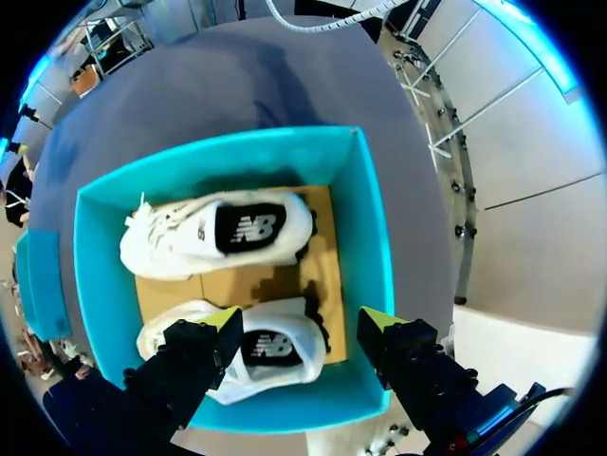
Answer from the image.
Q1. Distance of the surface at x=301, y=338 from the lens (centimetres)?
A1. 17.7

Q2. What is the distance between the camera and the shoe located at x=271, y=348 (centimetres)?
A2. 22.4

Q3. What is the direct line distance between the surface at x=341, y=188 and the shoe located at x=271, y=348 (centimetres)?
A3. 22.0

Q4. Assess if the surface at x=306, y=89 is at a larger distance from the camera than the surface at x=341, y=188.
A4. yep

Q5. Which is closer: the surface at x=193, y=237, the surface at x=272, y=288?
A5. surface at x=193, y=237

